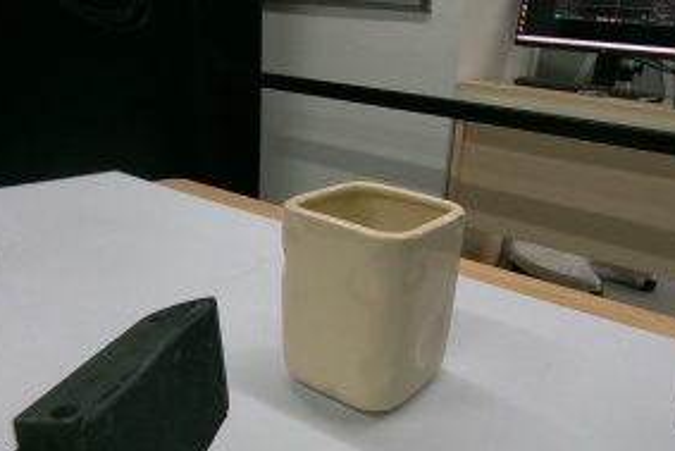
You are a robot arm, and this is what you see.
the cup at (x=370, y=292) longest dimension (centimeters): 13.5
3D dist the cup at (x=370, y=292) to the wooden desk at (x=673, y=180) (centimeters): 122.6
breadth of the cup at (x=370, y=292) (centimeters): 9.4
farther from camera (the cup at (x=370, y=292) vs the wooden desk at (x=673, y=180)): wooden desk
